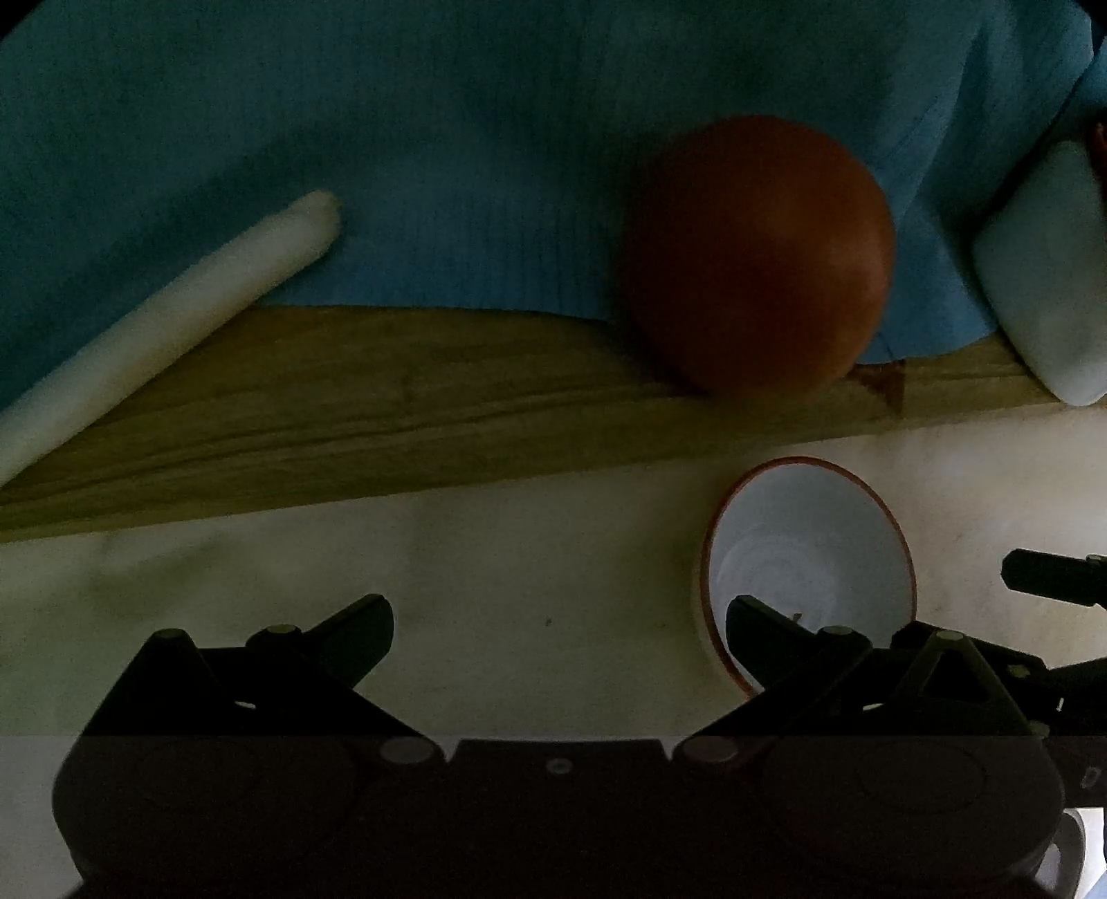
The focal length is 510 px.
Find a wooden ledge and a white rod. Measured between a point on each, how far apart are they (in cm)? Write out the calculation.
Wooden ledge: pixel (416, 415), depth ≈ 12.4 cm
White rod: pixel (160, 326), depth ≈ 10.4 cm
Offset across the image ≈ 7.8 cm
Depth offset = 12.4 − 10.4 = 2.0 cm
Straight-line distance = √(offset across the image² + depth offset²) = √(7.8² + 2.0²) = 8.1 cm
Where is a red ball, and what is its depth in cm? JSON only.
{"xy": [758, 256], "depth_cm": 9.3}
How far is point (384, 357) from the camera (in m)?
0.128
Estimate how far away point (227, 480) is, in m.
0.114
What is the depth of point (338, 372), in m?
0.125
